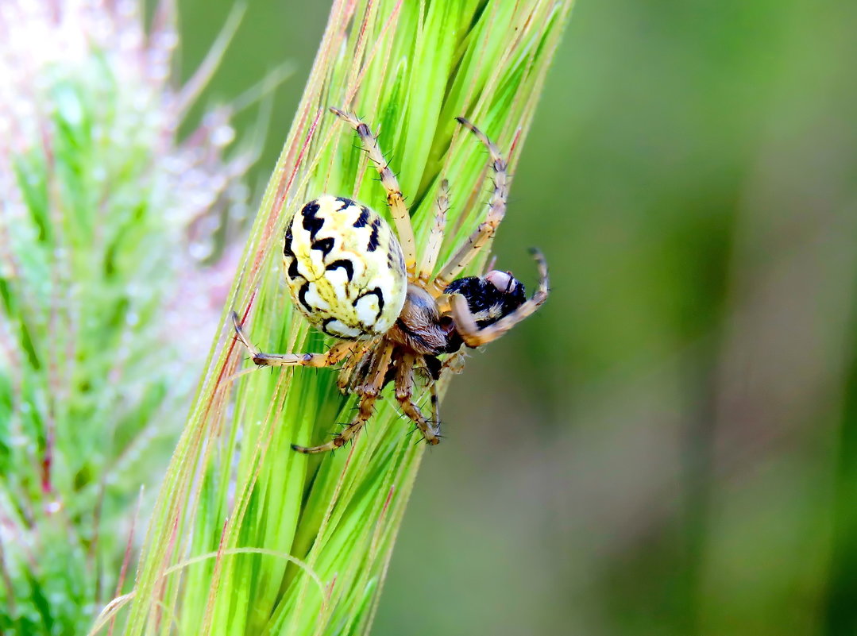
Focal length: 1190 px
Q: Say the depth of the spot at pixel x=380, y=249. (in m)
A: 0.045
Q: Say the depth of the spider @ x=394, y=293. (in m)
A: 0.047
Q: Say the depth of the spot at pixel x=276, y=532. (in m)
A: 0.038
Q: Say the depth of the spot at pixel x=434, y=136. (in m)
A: 0.041
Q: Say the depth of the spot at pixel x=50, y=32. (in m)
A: 0.049
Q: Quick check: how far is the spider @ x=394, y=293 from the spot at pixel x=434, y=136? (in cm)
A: 0.8
